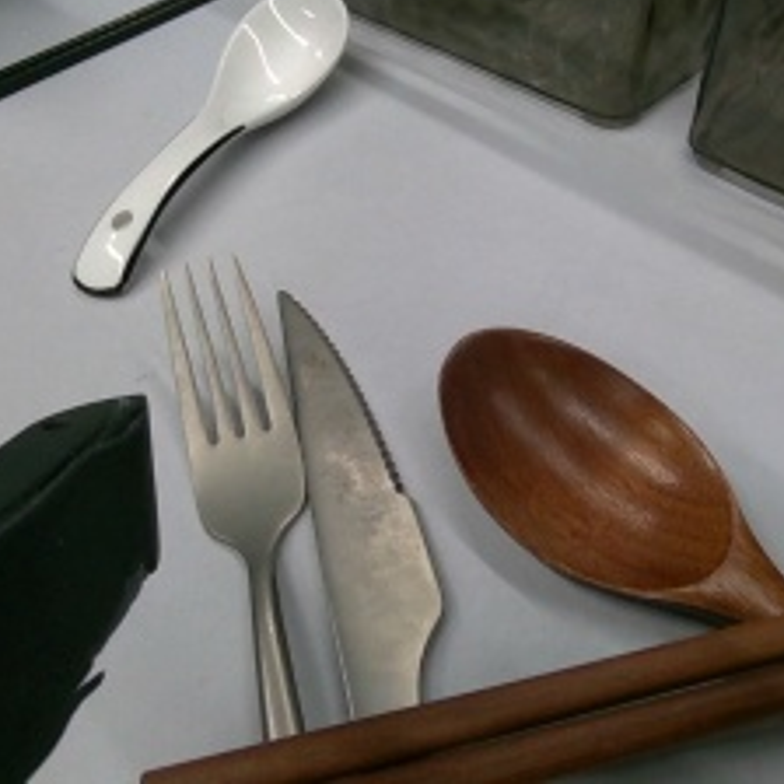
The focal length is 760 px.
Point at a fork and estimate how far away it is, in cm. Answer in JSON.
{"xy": [246, 477], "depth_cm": 16.0}
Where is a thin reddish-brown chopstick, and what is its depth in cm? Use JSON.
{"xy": [365, 743], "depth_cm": 11.1}
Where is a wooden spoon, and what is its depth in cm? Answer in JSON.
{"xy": [593, 474], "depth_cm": 14.5}
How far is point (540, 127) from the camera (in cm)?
23.7
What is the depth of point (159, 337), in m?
0.190
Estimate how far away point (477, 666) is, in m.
0.134
